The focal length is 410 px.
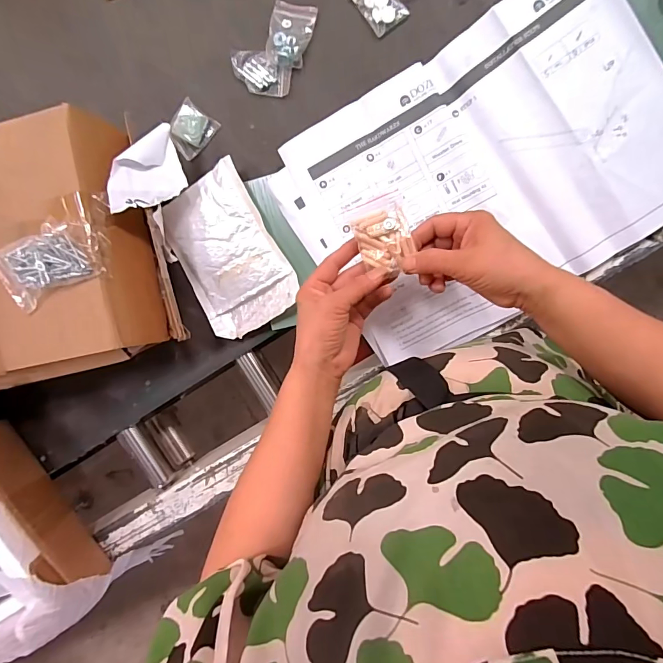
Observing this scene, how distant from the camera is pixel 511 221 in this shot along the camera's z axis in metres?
0.439

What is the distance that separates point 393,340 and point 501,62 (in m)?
0.313

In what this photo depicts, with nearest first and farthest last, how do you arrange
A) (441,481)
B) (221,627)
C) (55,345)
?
(441,481)
(221,627)
(55,345)

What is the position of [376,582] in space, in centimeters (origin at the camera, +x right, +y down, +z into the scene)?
(2.1, 11.5, 18.6)

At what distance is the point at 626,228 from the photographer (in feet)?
1.409

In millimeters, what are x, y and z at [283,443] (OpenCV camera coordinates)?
(-41, 97, 352)

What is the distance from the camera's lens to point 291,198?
1.498 feet

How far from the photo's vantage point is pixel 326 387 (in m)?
0.367

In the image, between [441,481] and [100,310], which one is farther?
[100,310]

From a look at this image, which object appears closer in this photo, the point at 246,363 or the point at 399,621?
the point at 399,621

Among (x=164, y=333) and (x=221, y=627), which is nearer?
(x=221, y=627)

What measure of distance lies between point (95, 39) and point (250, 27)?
0.641 ft

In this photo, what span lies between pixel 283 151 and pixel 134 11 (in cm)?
25.2

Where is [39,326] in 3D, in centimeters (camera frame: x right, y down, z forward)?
(-29.5, -0.5, 40.9)

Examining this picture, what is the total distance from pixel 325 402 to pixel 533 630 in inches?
9.09

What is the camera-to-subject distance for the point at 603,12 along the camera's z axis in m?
0.403

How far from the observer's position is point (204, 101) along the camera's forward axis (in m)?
0.466

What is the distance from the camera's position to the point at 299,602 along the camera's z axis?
0.202m

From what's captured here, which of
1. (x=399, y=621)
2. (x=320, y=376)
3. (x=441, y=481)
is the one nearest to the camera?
(x=399, y=621)

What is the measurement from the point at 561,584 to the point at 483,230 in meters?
0.263

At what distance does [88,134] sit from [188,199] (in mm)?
111

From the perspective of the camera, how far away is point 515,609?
168 mm

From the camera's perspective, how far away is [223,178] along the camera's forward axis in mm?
454
